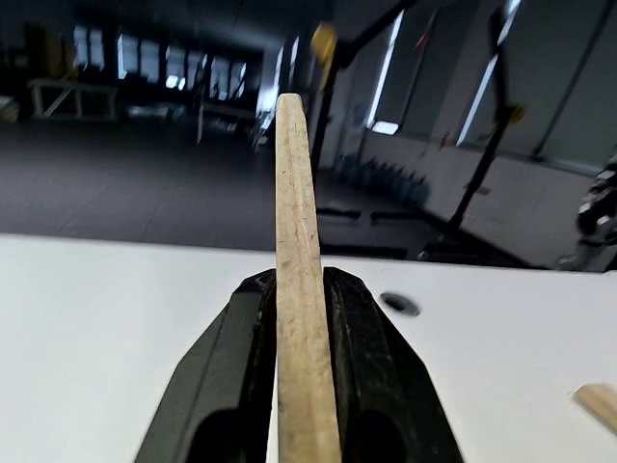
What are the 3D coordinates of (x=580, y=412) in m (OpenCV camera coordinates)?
(0.272, 0.160, 0.288)

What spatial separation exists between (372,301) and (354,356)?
1.8cm

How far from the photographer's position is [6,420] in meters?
0.188

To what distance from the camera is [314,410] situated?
0.062 m

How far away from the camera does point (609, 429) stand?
272 millimetres

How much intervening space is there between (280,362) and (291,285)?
2.0 cm

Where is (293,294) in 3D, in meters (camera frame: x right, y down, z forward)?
(-0.004, 0.011, 0.077)

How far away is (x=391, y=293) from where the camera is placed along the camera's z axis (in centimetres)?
42.7

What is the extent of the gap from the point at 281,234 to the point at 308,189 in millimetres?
21

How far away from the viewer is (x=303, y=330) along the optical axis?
7.2 centimetres

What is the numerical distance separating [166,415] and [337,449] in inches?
1.33

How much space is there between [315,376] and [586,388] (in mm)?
393

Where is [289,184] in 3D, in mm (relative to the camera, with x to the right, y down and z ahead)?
(-7, -24, 101)

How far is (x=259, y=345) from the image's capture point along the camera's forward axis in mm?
63

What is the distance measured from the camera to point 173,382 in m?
0.057

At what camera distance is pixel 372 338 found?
2.47 inches

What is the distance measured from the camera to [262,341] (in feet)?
0.215
